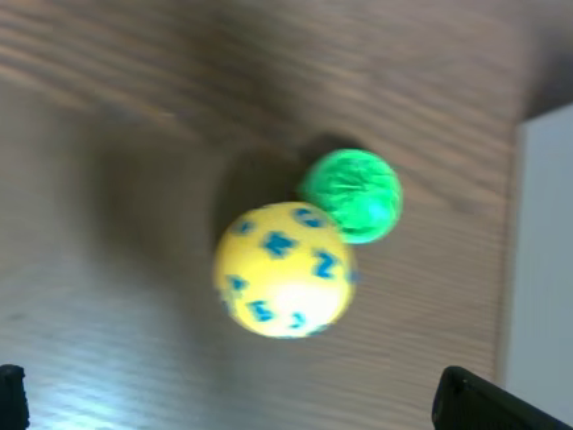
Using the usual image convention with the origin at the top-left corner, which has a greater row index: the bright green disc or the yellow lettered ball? The yellow lettered ball
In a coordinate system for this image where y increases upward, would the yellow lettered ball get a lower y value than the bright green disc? Yes
